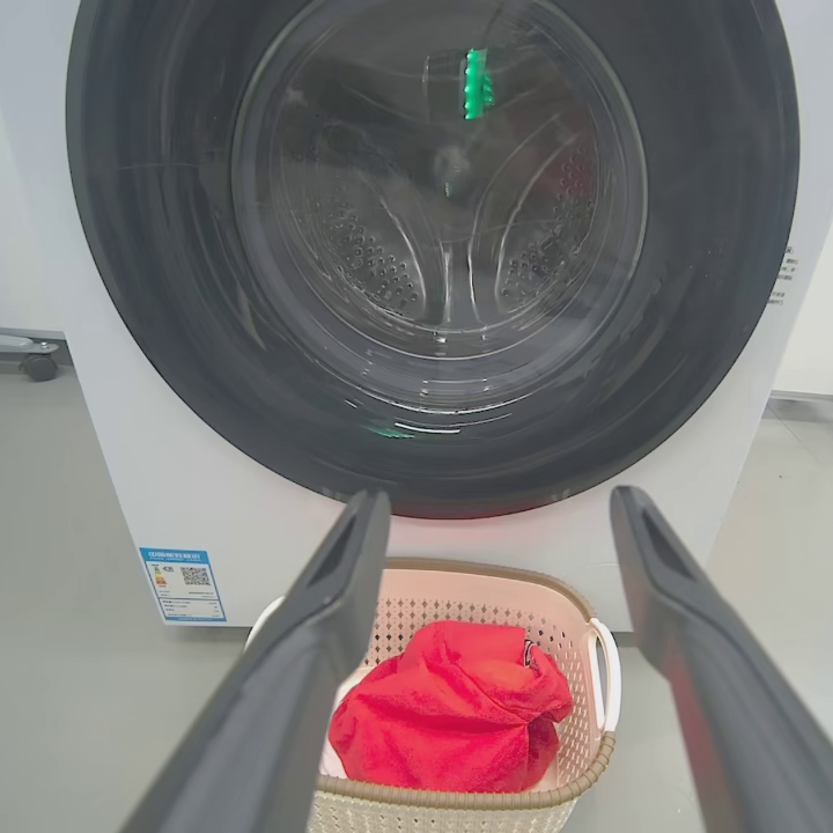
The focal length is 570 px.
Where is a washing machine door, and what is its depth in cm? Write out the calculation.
Pixel: (432, 220)
Opposite edges: (95, 259), (778, 259)
Size in pixels = 778 - 95 = 683 px
True size ≈ 40.7 cm
Distance = focal length × true size / size in pixels = 570 × 40.7 / 683 = 34.0 cm
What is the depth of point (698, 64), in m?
0.290
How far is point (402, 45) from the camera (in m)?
0.317
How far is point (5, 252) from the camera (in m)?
0.886
